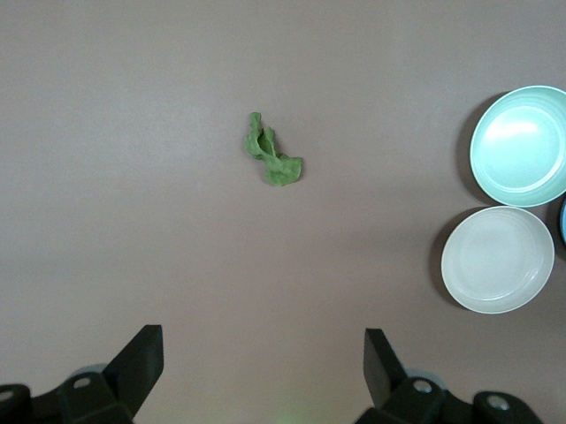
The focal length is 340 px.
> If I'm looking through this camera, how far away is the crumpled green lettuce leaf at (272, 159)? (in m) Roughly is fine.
About 0.55 meters from the camera.
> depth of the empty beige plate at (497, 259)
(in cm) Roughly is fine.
Maybe 61 centimeters.
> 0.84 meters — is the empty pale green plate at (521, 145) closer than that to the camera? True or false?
True
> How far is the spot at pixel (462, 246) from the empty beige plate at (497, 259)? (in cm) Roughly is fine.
I get 7 centimeters.
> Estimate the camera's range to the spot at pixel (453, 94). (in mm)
I'd estimate 573 millimeters.
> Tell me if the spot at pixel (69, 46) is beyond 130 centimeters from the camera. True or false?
False
